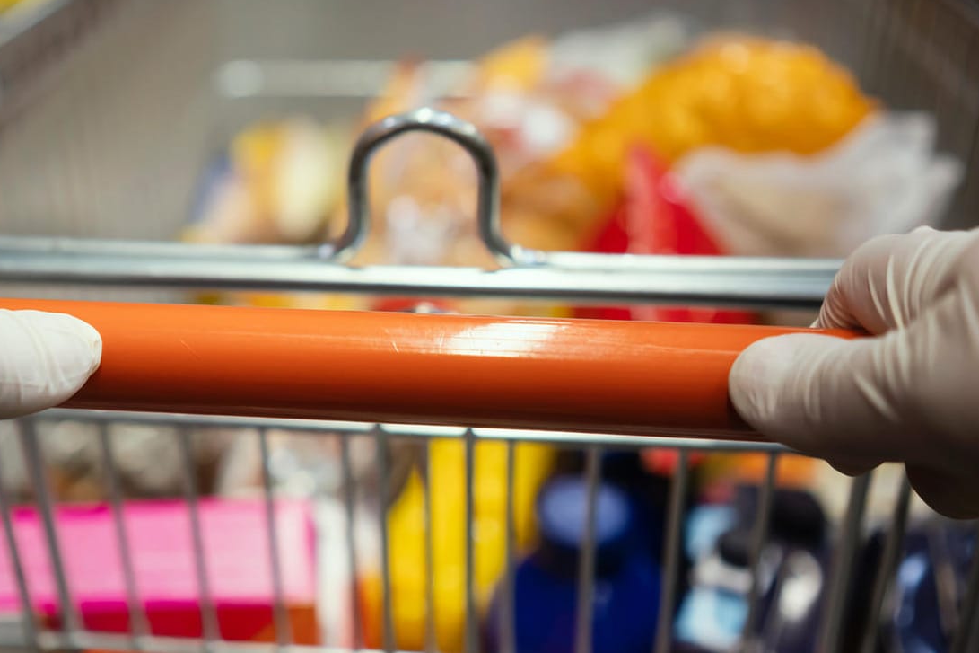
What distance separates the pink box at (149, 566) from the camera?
Roughly 55.5 centimeters.
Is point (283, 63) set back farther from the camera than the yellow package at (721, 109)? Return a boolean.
True
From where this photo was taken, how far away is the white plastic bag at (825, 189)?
It's 67.0 centimeters away.
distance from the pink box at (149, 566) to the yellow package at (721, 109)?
They're about 41.0 centimeters apart.
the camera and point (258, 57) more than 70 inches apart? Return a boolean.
False
